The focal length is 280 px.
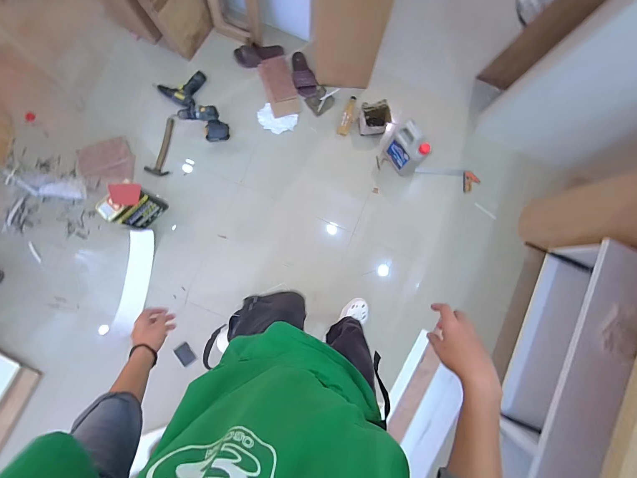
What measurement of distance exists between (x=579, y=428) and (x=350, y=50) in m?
1.680

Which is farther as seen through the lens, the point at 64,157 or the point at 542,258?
the point at 64,157

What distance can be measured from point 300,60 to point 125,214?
1110mm

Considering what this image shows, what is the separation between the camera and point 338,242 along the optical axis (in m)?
1.435

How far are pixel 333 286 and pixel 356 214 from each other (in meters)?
0.376

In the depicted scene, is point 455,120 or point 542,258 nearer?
point 542,258

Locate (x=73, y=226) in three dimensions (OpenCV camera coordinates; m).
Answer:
(-1.167, -0.061, 1.349)

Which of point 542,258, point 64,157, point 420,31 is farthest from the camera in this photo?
point 420,31

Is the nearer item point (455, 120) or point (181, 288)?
point (181, 288)

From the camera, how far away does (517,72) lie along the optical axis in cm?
135.5

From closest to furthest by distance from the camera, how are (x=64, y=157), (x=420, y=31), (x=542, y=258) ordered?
(x=542, y=258) < (x=64, y=157) < (x=420, y=31)

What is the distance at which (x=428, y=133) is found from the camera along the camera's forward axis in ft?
4.885

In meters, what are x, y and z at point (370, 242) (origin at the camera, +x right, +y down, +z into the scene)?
(0.264, 0.020, 1.454)

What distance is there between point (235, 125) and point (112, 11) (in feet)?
2.519

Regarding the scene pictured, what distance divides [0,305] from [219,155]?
4.205 ft

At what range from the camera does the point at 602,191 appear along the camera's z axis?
1.062 metres

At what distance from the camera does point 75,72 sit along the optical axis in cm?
140.8

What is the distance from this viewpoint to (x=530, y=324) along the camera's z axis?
3.927 ft

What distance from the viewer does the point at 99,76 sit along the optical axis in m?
1.450

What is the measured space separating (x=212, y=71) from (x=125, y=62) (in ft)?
1.569

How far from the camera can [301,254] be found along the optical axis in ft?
4.729

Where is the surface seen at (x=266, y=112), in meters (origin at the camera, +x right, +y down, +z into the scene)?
(-0.259, -0.632, 1.416)

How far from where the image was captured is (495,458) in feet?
1.126
